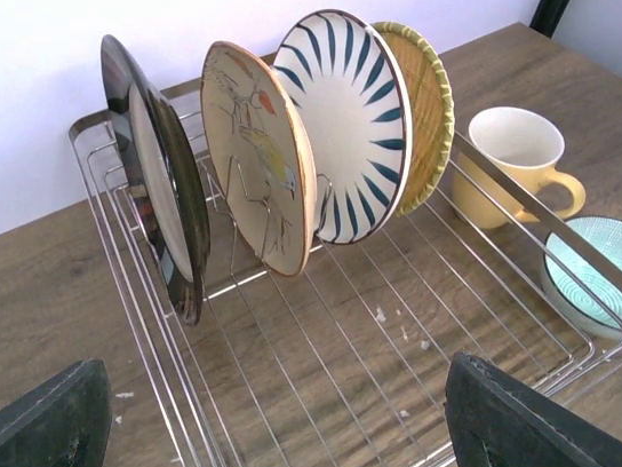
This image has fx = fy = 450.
**Pulling the bowl at (612, 236) to centre it in the picture: is the leading edge its right or left side?**
left

**Rotate the picture 90 degrees anticlockwise: which edge, top or bottom, is the bowl at (612, 236) now closer to?**
top

